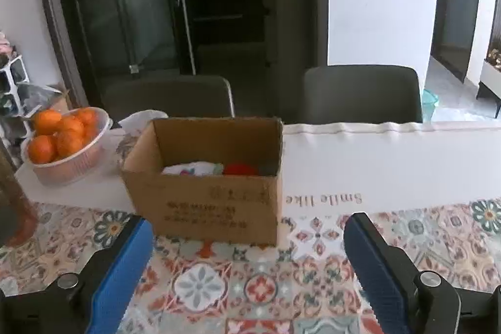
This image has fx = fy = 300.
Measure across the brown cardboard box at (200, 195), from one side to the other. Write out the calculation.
Physical span ~ 20.6 cm
Opposite edges: (199, 238), (203, 118)
Apparent span = sqrt((203 - 199)**2 + (238 - 118)**2) = 120 px
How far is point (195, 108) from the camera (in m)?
0.78
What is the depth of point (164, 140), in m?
0.56
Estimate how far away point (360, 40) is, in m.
1.43
